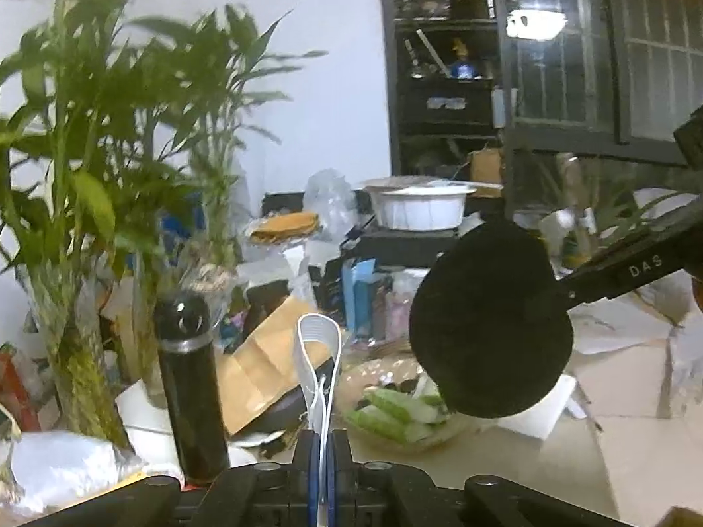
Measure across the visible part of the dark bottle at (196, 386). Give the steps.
True size ≈ 5.8 cm
Edges: (164, 391), (217, 384)
Size in the image = √((217 - 164)² + (391 - 384)²) = 53 px
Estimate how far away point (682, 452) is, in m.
1.12
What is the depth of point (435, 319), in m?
0.33
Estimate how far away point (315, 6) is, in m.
1.34
